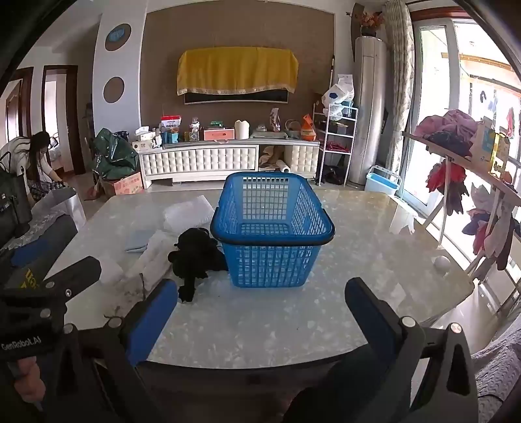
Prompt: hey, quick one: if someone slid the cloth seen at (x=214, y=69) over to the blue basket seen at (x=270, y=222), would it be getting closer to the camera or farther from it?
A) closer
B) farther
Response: A

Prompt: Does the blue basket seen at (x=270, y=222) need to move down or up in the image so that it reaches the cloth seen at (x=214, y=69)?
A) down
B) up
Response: B

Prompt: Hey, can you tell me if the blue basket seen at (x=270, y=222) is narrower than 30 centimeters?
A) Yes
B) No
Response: A

